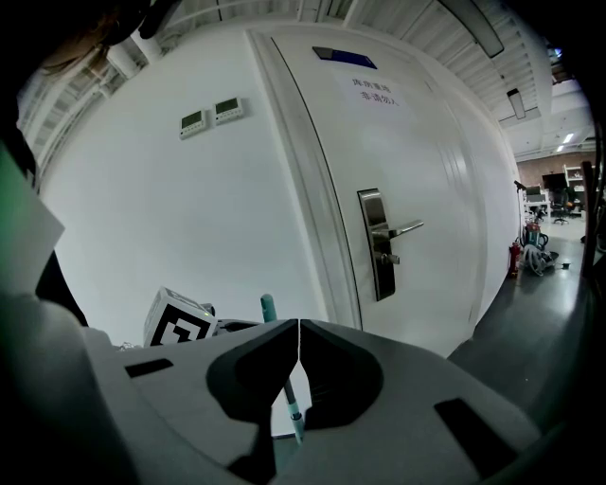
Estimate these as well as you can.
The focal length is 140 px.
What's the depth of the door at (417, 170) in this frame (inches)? 15.3
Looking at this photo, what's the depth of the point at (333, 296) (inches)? 14.2
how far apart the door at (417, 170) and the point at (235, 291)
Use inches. 27.1
